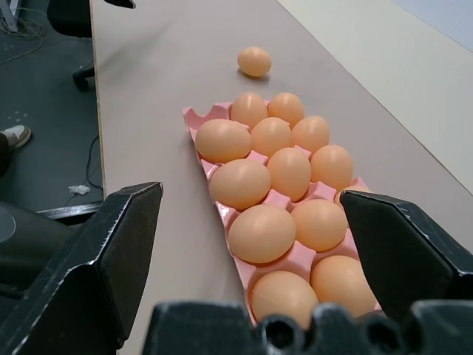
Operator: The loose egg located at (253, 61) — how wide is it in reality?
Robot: The loose egg located at (253, 61) is approximately 4.7 cm in width.
